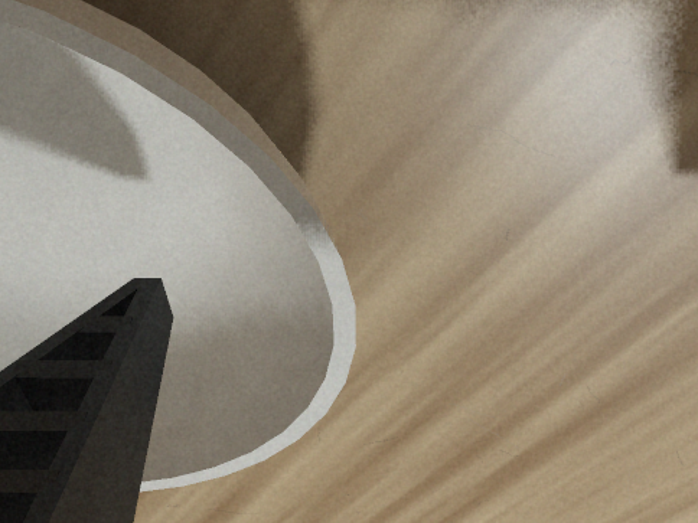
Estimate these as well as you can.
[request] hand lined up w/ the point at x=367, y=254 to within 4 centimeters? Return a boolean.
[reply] true
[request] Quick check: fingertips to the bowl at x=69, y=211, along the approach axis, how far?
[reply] 1.8 centimeters
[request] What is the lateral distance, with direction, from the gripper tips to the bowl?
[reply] left: 5.8 centimeters
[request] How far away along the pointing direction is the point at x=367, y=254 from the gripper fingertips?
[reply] 2.0 centimeters
